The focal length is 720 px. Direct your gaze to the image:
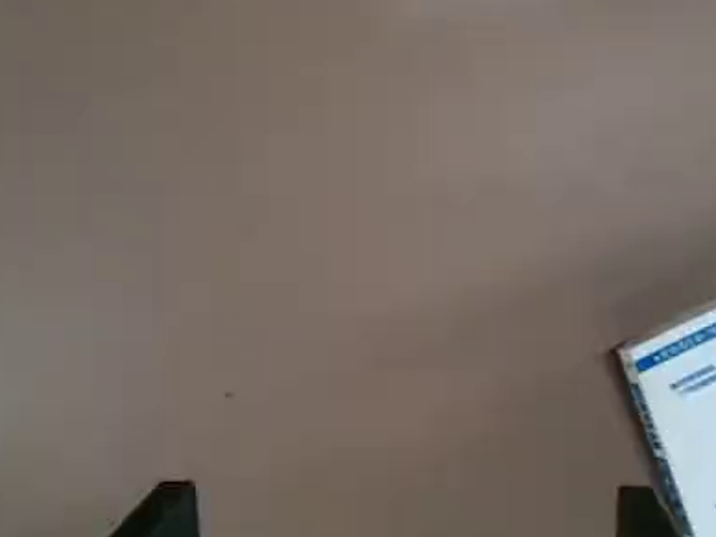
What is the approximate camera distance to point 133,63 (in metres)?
0.434

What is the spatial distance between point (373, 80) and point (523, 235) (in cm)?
13.7

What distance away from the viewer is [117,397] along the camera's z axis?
43.0 cm

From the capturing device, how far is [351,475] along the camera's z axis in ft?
1.452

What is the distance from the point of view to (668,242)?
18.41 inches

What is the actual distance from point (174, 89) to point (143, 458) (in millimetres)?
216

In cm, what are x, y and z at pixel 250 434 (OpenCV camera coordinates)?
(-6.3, 9.9, 43.7)

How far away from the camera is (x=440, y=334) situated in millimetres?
449

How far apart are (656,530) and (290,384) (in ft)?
1.111

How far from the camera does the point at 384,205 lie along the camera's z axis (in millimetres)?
448

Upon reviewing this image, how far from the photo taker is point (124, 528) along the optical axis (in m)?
0.126

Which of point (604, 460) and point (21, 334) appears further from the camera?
point (604, 460)

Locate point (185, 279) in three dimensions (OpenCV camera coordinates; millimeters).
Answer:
(-99, 6, 435)

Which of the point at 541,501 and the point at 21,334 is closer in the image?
the point at 21,334

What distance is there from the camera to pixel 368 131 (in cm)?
44.7

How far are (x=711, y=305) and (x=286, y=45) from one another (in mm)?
326

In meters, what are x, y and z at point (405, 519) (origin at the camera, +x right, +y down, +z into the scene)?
(0.030, 0.156, 0.445)

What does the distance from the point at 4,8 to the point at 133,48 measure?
0.071 metres

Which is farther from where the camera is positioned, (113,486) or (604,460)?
(604,460)

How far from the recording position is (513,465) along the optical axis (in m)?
0.452

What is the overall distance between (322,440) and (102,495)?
127 millimetres
